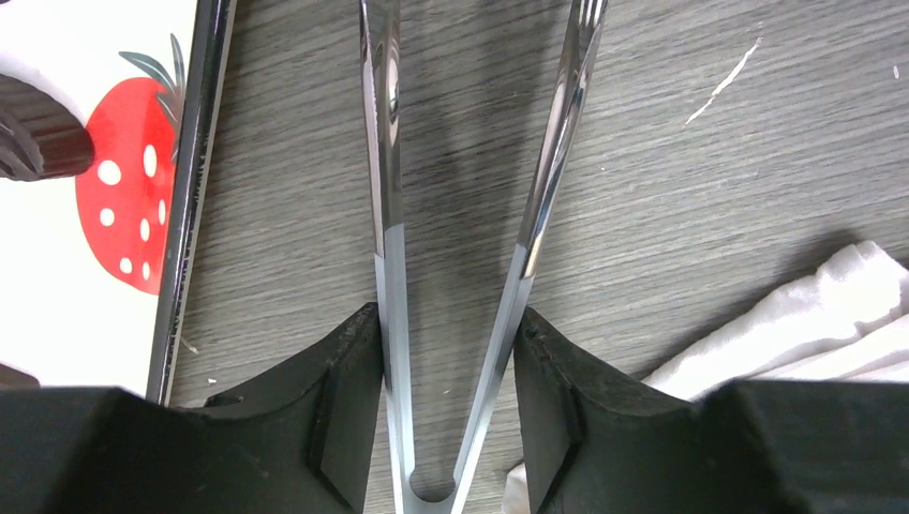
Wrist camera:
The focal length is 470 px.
Operator: In a sideways sweep starting at the far left edge of the camera view, does the gripper line up with the chocolate near column 45, row 139 before or after its current spot?
Robot: before
Operator: Taking rightward in the camera view as positive, is the sideways position of the chocolate near column 45, row 139 minus that of the gripper negative or positive?
Robot: negative
